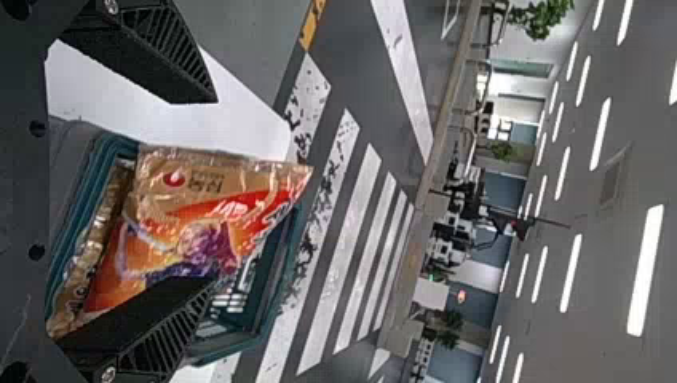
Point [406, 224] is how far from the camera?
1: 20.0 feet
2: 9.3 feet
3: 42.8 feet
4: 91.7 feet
1
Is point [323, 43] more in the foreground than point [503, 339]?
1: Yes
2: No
1
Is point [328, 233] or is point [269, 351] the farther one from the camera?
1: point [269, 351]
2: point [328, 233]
2
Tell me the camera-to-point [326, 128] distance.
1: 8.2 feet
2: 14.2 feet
1
